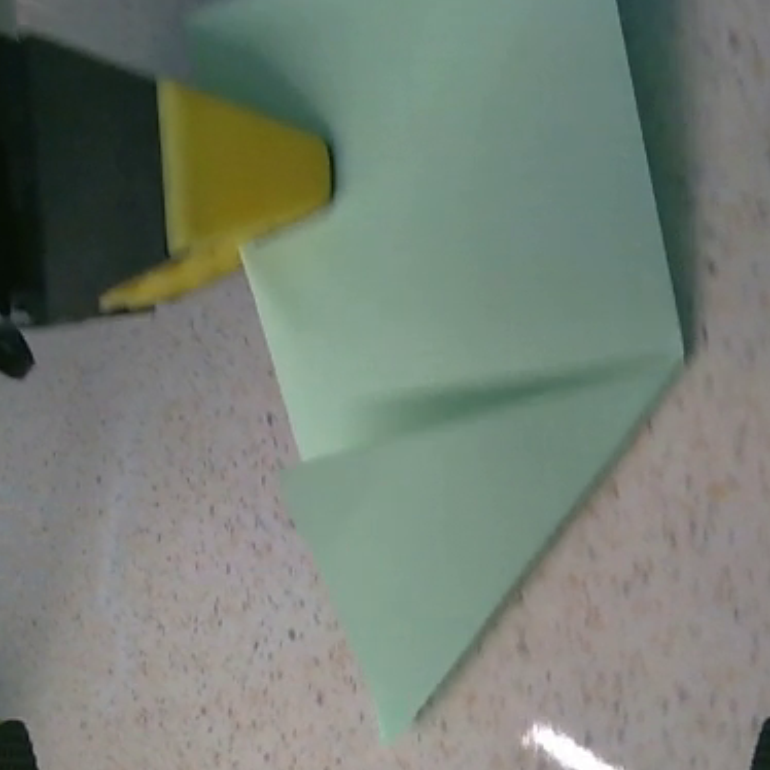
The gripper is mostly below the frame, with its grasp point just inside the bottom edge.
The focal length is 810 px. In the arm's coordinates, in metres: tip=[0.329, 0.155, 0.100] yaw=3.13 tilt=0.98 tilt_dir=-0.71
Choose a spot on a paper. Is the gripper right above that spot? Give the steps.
Paper: pixel (472, 330)
Spot straight below the gripper: (754, 672)
Gap right in the picture ≈ -0.051 m
Gap up in the picture ≈ 0.074 m
Picture right, in the arm's axes = (cos(yaw), sin(yaw)) = (cos(3.13), sin(3.13)) = (-1.000, 0.012)
Picture up, in the arm's axes = (-sin(yaw), cos(yaw)) = (-0.012, -1.000)
Move = gap right · picture right + gap up · picture up = -0.051 · (-1.000, 0.012) + 0.074 · (-0.012, -1.000) = (0.050, -0.075) m
New position = tip + move = (0.329, 0.155) + (0.050, -0.075) = (0.379, 0.080) m
Distance to move = √(0.050² + (-0.075)²) = 0.090 m
Lined up (within 0.02 m)? 0.090 ≥ 0.02, so no
